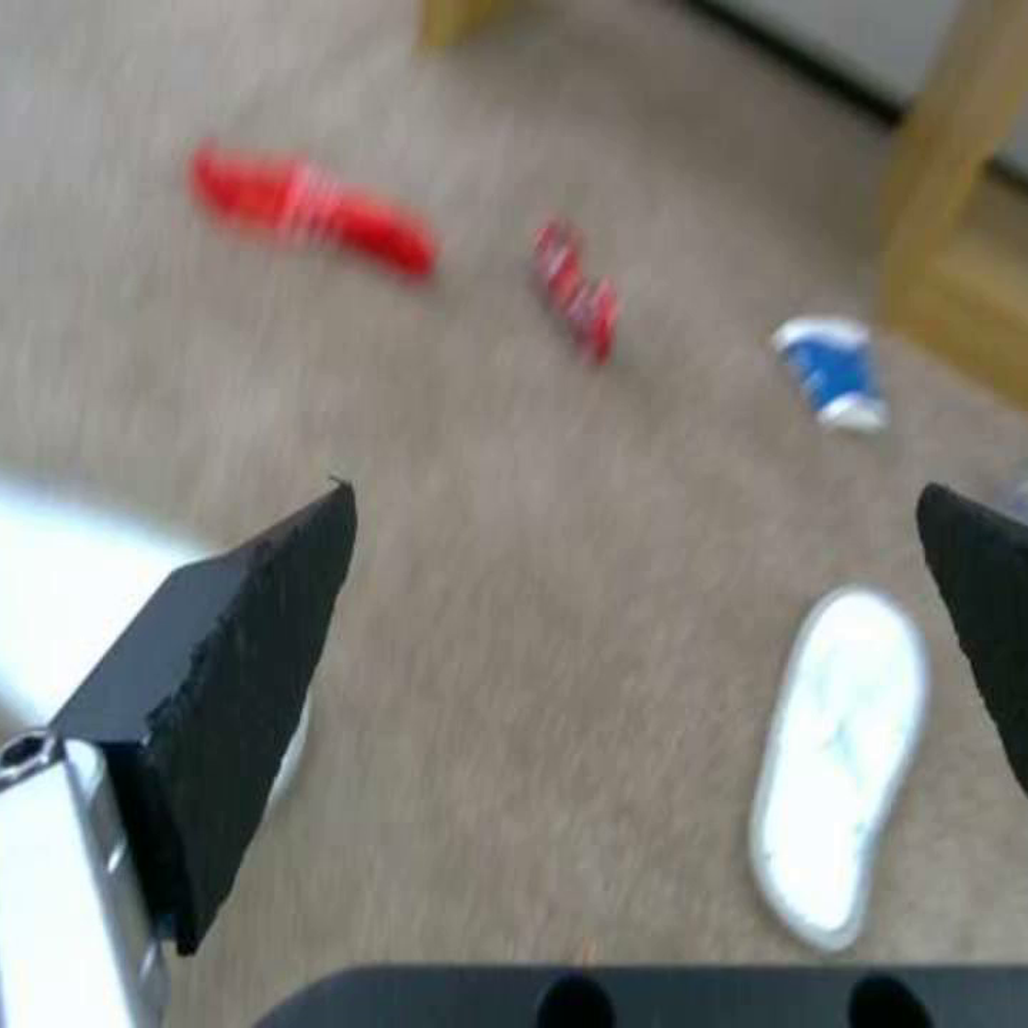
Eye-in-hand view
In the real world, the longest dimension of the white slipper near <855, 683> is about 0.246 m.
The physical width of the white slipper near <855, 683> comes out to 0.102 m.
